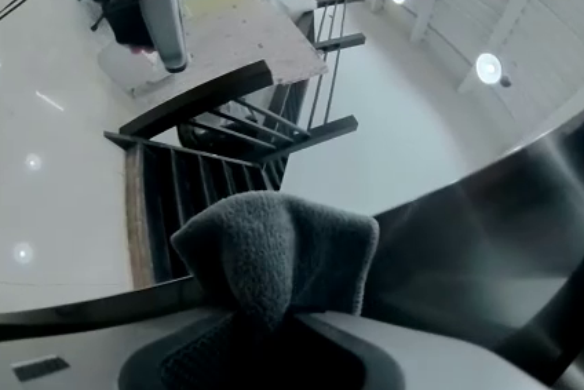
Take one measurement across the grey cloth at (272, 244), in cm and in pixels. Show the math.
Actual size ≈ 6.9 cm
Opposite edges: (254, 321), (285, 194)
Size in the image = sqrt((285 - 254)^2 + (321 - 194)^2) = 131 px
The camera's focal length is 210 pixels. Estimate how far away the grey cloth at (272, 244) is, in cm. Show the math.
Distance from the camera = focal length * actual size / size in the image = 210 * 6.9 / 131 = 11.1 cm
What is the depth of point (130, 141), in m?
1.447
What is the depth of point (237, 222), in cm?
10.7
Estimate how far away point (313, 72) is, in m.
1.552
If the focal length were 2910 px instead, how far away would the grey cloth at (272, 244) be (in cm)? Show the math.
Distance from the camera = focal length * actual size / size in the image = 2910 * 6.9 / 131 = 153.3 cm
